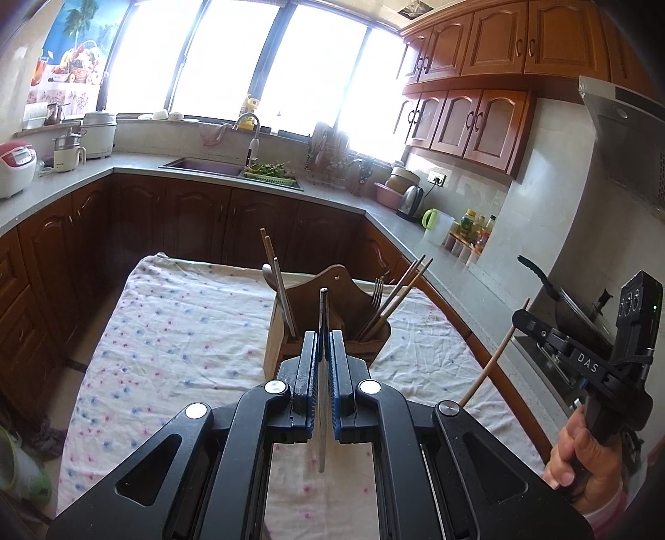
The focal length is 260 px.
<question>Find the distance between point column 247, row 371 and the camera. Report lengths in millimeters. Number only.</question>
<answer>355</answer>
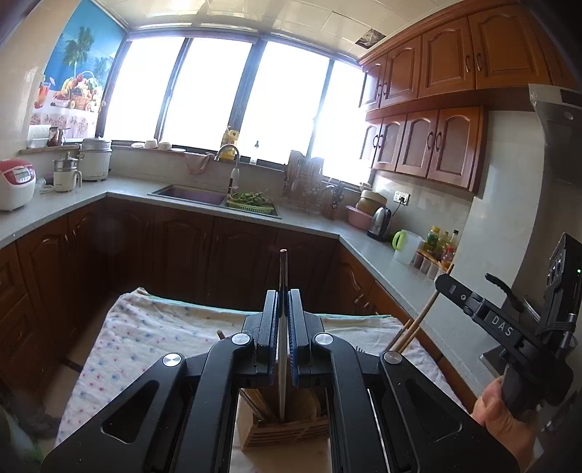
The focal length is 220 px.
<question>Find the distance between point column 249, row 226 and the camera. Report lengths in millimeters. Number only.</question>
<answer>1207</answer>
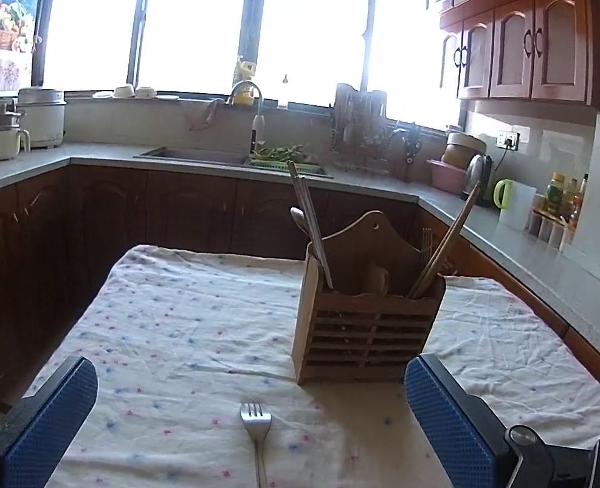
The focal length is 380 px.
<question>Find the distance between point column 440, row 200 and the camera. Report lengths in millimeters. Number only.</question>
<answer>1445</answer>
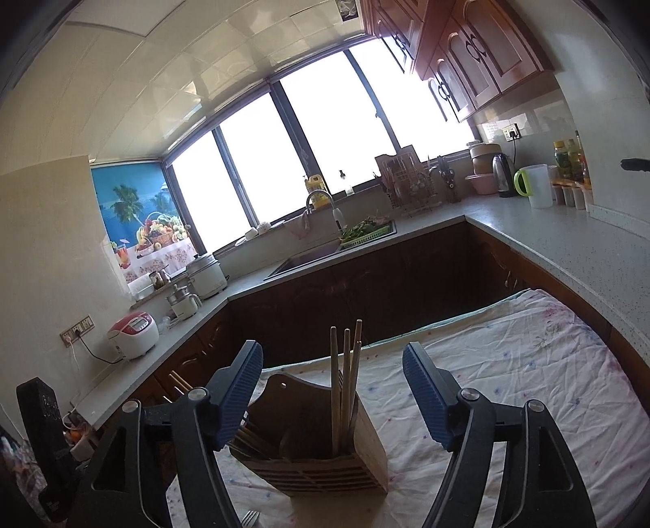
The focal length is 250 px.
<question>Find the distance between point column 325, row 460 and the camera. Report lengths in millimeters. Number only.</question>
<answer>195</answer>
